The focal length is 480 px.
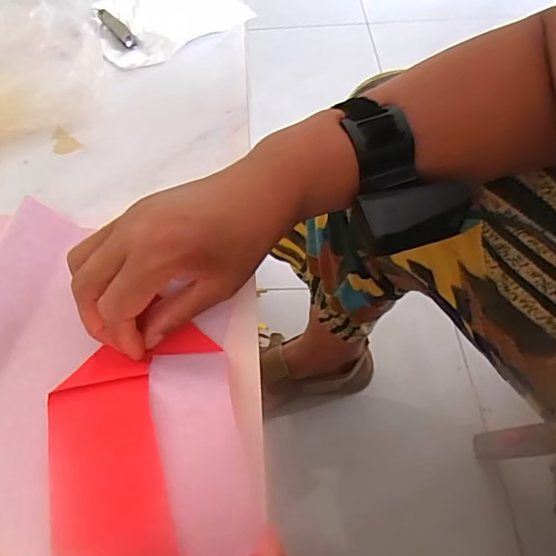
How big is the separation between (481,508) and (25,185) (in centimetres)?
66.8

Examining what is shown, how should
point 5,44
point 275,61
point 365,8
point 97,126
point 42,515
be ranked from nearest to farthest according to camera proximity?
point 42,515 → point 5,44 → point 97,126 → point 275,61 → point 365,8

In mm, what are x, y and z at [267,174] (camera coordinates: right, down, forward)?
(-7, -62, 278)

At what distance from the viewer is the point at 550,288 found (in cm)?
37.5

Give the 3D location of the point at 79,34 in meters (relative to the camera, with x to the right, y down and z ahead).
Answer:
(-0.150, -0.184, 0.333)

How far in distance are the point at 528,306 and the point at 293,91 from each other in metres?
0.806

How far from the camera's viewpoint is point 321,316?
589mm

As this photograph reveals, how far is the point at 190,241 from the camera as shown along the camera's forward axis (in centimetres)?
24.4

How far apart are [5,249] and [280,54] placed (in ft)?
2.878

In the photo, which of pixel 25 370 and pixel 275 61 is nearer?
pixel 25 370

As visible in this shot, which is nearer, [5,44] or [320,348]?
[5,44]

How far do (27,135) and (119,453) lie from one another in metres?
0.268

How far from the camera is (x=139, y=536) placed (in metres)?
0.233

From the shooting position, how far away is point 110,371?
0.888ft

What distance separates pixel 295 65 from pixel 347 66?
0.121 metres

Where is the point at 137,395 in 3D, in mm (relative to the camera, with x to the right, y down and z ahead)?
(-78, 63, 264)

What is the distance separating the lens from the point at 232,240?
257mm

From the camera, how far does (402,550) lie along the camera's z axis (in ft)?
2.232

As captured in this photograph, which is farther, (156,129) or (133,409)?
(156,129)

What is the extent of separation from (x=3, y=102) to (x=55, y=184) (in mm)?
78

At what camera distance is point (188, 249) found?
0.244 meters

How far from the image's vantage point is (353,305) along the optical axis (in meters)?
0.542

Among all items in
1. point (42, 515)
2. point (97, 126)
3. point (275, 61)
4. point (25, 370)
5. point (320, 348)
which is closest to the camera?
point (42, 515)
